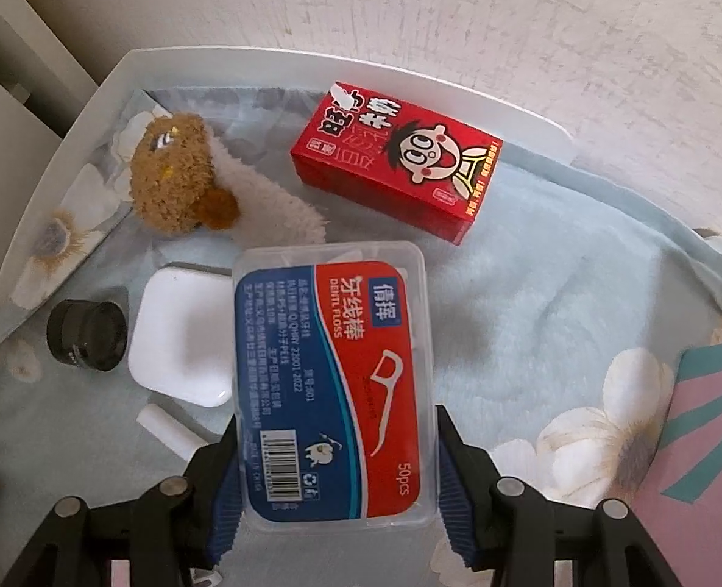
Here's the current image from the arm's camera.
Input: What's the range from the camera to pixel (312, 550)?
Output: The camera is 5.3 inches from pixel (312, 550).
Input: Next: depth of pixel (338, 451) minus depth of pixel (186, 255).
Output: Around -3.3 inches, I think.
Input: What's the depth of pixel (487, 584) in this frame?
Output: Depth: 4.9 inches.
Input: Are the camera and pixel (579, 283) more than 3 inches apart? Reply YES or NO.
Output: YES
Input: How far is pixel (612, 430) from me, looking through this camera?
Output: Approximately 5.4 inches.
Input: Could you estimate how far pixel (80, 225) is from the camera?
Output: Roughly 6.6 inches from the viewpoint.
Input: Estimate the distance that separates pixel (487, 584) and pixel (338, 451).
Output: ~4.6 inches
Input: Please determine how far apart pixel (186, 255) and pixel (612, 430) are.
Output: approx 8.7 inches
